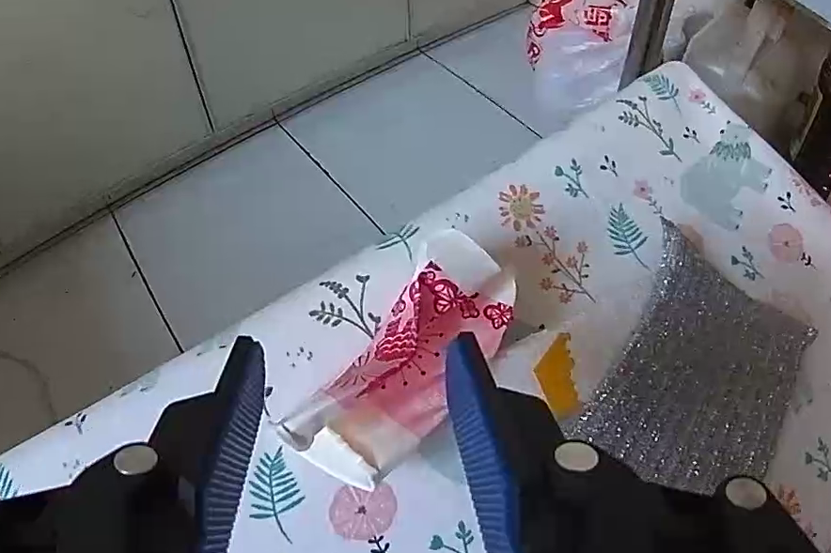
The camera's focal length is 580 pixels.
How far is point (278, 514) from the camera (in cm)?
17.0
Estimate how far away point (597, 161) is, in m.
0.250
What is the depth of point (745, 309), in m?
0.195
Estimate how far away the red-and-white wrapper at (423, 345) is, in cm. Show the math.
Actual size ≈ 8.0 cm
Opposite edges: (321, 467), (495, 260)
Size in pixels = √((495 − 321)² + (467 − 260)²) = 270 px
Depth = focal length × actual size ÷ size in pixels = 580 × 8.0 ÷ 270 = 17.2 cm
